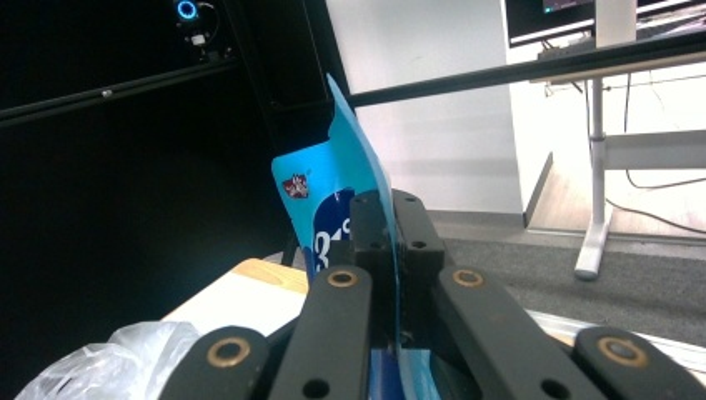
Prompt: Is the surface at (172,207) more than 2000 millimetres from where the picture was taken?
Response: nope

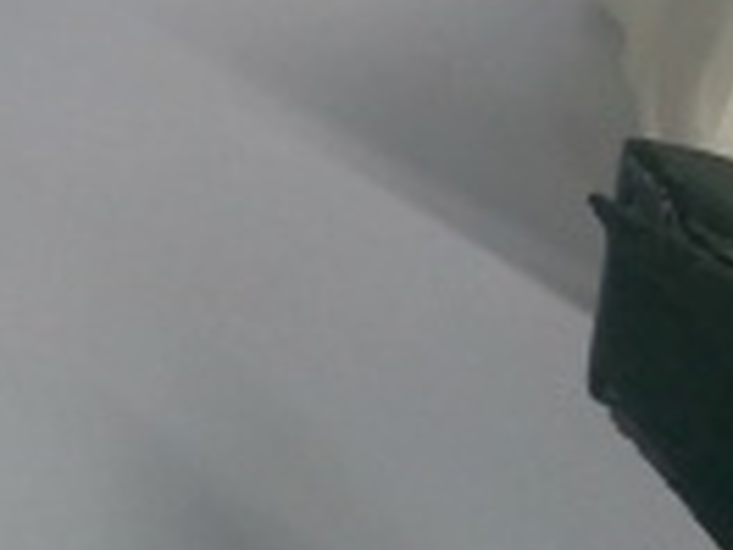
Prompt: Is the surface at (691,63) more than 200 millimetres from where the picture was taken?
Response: nope

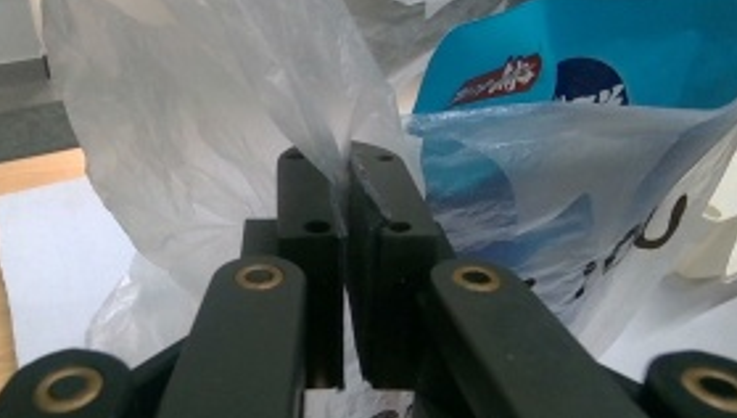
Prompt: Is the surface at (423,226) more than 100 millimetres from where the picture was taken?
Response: nope

